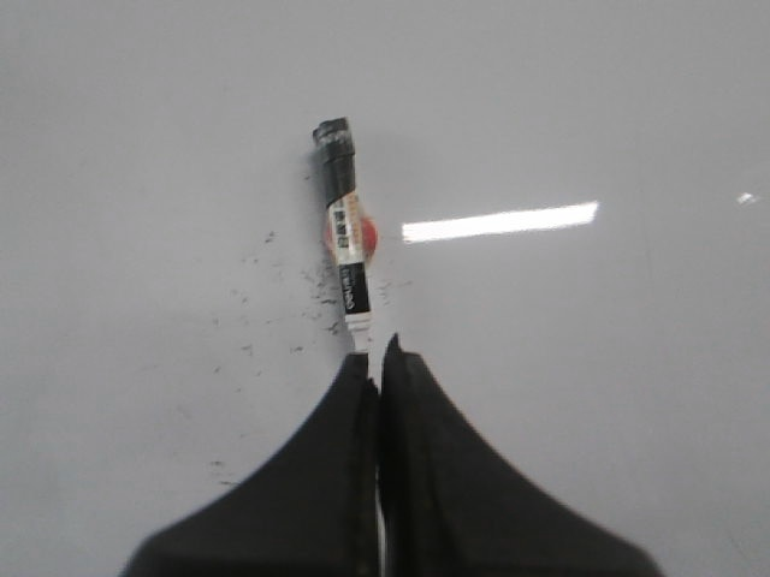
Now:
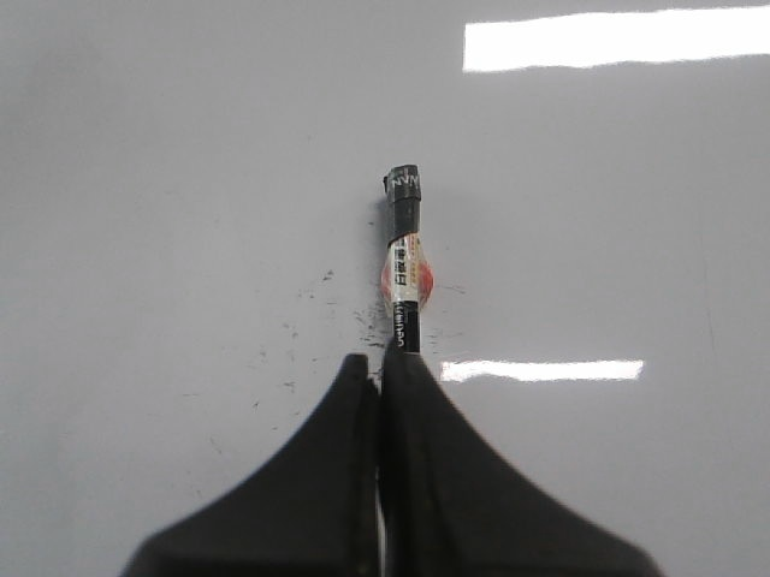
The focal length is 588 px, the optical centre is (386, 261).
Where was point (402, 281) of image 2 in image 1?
[345, 244]
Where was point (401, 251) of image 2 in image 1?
[340, 213]
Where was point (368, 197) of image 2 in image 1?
[300, 150]
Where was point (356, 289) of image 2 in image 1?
[300, 248]
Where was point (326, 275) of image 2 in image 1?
[268, 237]
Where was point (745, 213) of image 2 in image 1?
[682, 132]
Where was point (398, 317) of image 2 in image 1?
[346, 280]
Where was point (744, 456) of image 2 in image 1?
[673, 367]
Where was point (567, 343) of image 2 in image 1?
[510, 280]
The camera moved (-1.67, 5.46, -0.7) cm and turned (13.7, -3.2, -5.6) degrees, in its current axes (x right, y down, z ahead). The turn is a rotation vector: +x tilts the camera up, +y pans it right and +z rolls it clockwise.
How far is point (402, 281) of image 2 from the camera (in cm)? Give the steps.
Same point in image 1: (345, 244)
Lens distortion: small
With the camera's turn undone = (345, 244) rotated by (-13.7, 3.2, 5.6) degrees = (372, 384)
Disparity in y = 384 - 281 = 103 px
Pixels from centre = 384 - 261 = 123 px
Depth = (focal length * move down - pixels from centre * move ahead) / disparity = (588 * 5.46 - 123 * (-0.7)) / 103 = (3210.48 - (-86.1)) / 103 = 3296.58 / 103 = 32.0 cm
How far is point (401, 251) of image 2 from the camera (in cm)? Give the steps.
Same point in image 1: (340, 213)
Lens distortion: small
With the camera's turn undone = (340, 213) rotated by (-13.7, 3.2, 5.6) degrees = (371, 352)
Disparity in y = 352 - 251 = 101 px
Pixels from centre = 352 - 261 = 91 px
Depth = (focal length * move down - pixels from centre * move ahead) / disparity = (588 * 5.46 - 91 * (-0.7)) / 101 = (3210.48 - (-63.7)) / 101 = 3274.18 / 101 = 32.4 cm
